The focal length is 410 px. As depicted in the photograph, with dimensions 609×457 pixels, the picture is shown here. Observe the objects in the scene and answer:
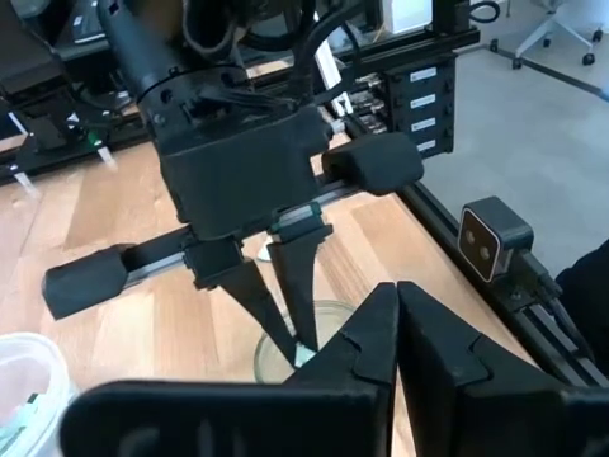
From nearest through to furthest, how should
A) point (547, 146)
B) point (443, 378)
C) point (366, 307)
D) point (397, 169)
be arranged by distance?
point (443, 378) < point (366, 307) < point (397, 169) < point (547, 146)

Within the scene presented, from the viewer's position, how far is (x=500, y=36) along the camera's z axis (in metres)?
3.070

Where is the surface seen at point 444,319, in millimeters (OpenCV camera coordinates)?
(28, 18, 79)

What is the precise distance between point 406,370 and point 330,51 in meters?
0.566

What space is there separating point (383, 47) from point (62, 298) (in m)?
0.634

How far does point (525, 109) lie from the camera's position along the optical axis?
224.6 cm

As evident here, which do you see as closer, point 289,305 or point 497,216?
point 289,305

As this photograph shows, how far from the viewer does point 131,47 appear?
191 mm

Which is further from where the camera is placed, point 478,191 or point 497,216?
point 478,191

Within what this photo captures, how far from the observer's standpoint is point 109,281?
190 mm

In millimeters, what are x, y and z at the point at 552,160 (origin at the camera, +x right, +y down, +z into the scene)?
(1188, -326, 1848)

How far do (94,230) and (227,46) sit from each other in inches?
14.49

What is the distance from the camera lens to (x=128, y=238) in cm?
44.5

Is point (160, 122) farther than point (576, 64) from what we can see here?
No

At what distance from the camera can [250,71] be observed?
0.746 m

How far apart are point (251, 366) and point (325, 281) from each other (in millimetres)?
89

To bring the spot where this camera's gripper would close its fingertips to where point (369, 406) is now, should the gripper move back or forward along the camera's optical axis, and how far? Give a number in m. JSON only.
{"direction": "back", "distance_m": 0.073}

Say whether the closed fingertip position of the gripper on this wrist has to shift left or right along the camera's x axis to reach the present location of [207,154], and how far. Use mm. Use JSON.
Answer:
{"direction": "left", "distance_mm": 58}

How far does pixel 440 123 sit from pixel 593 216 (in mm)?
1223

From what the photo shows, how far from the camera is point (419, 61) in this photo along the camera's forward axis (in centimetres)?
65.4

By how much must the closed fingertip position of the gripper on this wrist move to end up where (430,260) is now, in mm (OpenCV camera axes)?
(83, 7, 222)

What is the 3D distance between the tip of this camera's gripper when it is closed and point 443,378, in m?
0.045

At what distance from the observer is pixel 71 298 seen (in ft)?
0.610

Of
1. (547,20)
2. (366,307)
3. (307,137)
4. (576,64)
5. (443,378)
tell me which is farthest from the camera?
(547,20)

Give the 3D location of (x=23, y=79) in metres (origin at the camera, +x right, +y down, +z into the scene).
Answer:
(-0.324, -0.173, 0.509)

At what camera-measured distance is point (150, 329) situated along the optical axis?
13.39 inches

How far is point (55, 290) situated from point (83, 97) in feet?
1.740
